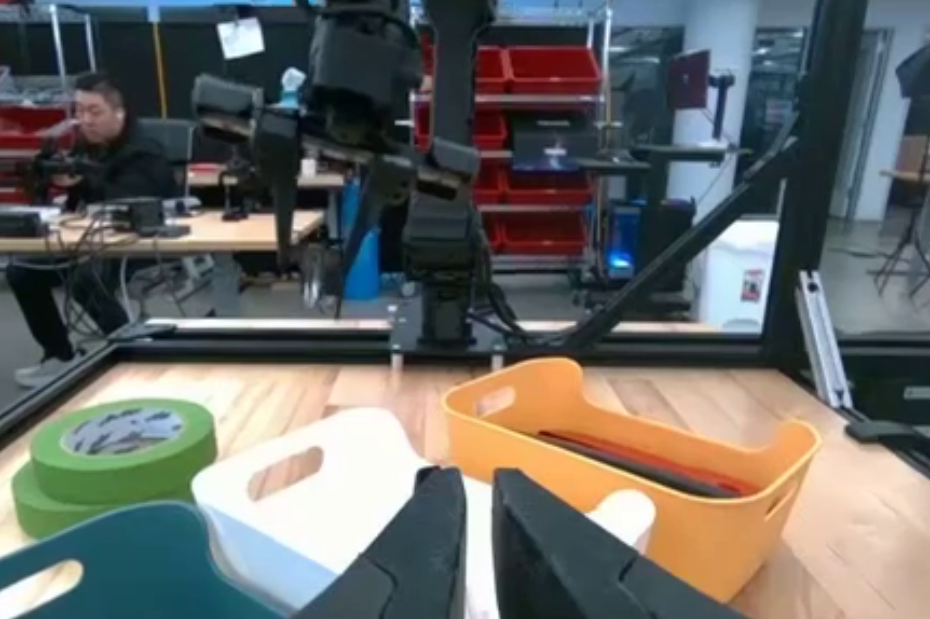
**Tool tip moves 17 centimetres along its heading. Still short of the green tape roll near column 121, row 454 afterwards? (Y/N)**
Y

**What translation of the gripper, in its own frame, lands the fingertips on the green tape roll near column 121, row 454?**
You'd move 7.9 inches left, 5.5 inches down and 12.1 inches forward.

